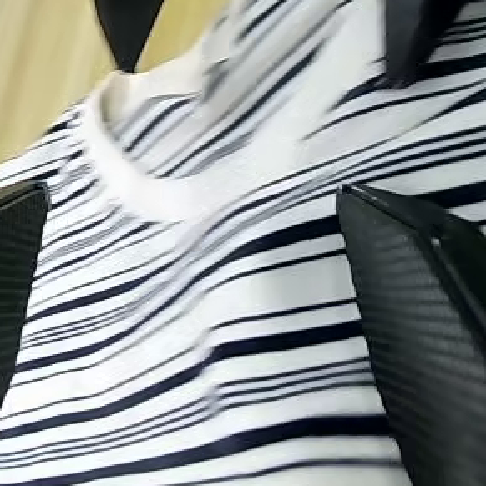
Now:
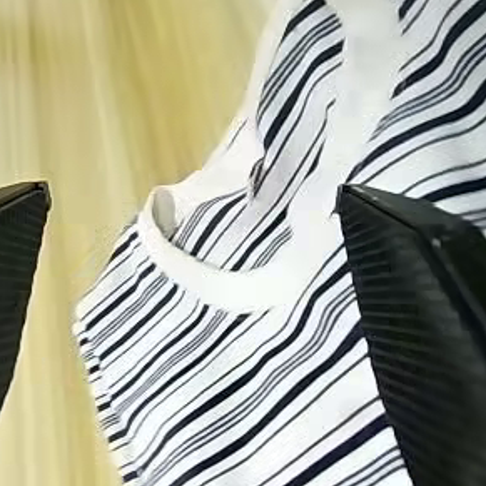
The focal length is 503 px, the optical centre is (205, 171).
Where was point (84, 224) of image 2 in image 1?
[38, 90]
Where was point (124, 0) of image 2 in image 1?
out of view
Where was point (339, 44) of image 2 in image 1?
moved
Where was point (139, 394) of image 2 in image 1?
hidden
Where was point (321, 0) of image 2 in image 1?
moved
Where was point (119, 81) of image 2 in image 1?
out of view
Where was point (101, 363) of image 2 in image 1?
out of view
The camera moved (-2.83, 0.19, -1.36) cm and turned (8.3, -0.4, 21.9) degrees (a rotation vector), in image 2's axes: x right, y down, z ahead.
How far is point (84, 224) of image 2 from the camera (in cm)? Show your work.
In image 1: (38, 90)
Lens distortion: small
With the camera's turn undone = (38, 90) rotated by (-8.3, 0.4, -21.9) degrees = (38, 229)
Disparity in x = 38 − 84 = -46 px
Pixels from centre = 38 − 205 = -167 px
Depth = (focal length × move right − pixels from centre × move ahead) ÷ disparity = (503 × (-2.83) − (-167) × (-1.36)) ÷ (-46) = (-1423.49 − 227.12) ÷ (-46) = -1650.61 ÷ (-46) = 35.9 cm
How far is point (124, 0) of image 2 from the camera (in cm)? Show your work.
In image 1: out of view, so can't triangulate
Estimated depth ≈ 35.8 cm
